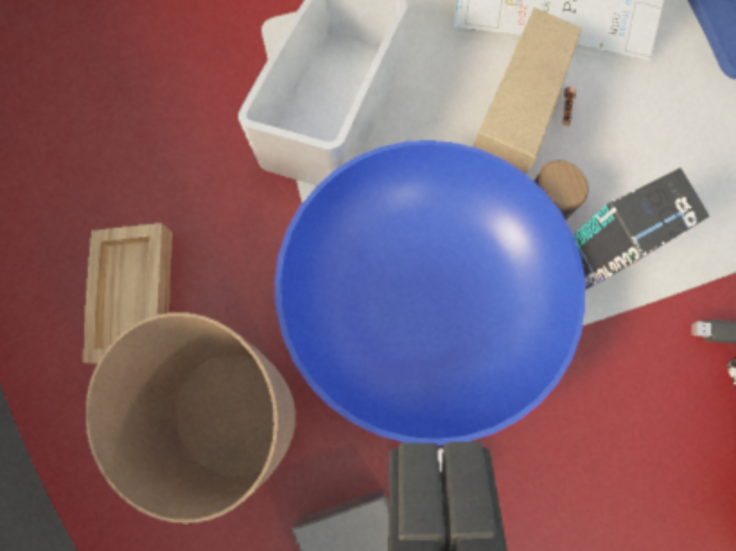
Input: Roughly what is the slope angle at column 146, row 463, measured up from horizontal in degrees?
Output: ~86°
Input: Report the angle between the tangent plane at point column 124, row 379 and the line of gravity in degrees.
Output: ~3°
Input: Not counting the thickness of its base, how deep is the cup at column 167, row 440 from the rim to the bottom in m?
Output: ~0.089 m
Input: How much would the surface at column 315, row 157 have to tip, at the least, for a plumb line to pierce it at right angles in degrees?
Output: ~90°
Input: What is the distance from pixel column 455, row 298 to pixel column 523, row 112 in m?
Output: ~0.114 m
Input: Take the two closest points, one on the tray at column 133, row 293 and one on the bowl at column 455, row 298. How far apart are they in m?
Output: ~0.080 m
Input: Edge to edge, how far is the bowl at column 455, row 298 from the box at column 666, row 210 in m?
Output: ~0.006 m
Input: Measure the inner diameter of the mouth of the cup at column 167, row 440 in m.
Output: ~0.085 m
